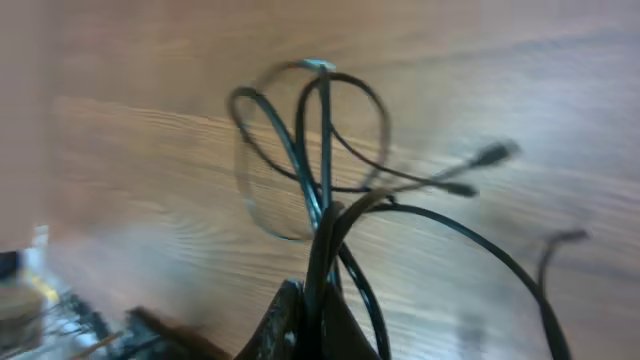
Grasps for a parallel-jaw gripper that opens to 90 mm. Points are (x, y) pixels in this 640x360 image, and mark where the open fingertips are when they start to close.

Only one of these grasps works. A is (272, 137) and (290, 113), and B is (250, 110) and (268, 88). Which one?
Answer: A

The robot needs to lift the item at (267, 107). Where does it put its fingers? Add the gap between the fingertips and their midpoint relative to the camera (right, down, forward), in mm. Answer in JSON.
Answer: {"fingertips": [[268, 124], [282, 109]], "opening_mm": 30, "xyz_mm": [-56, -81, 434]}

